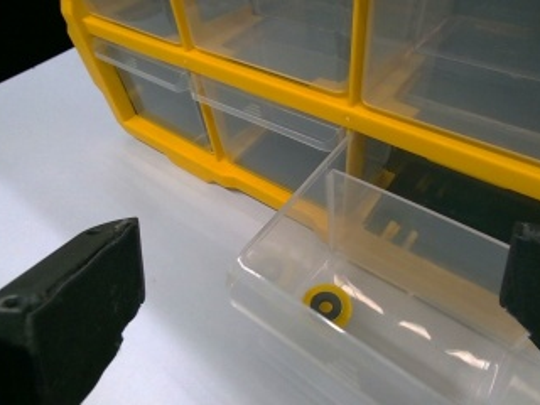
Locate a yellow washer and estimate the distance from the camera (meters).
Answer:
(328, 302), 0.211 meters

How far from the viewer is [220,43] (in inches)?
8.63

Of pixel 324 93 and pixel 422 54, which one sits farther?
pixel 324 93

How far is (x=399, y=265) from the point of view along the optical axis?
201 mm

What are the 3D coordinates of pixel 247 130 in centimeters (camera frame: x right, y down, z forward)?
(-1.6, -5.1, 26.3)

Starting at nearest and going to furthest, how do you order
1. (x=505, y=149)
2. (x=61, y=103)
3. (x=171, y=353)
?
(x=505, y=149), (x=171, y=353), (x=61, y=103)

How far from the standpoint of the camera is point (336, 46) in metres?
0.171

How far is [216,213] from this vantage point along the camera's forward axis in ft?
1.001

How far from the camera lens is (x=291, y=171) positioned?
0.260m

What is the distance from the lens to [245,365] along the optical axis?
0.222m

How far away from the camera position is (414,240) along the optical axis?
17.8cm

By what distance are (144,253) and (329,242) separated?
0.148m

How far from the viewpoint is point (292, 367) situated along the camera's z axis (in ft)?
0.716

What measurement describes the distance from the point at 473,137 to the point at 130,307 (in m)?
0.148

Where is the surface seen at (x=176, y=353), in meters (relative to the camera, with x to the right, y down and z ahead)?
(-0.058, 0.095, 0.232)

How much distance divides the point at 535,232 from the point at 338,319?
13.7cm

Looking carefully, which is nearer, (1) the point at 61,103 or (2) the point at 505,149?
(2) the point at 505,149

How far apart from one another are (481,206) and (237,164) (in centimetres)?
18.4
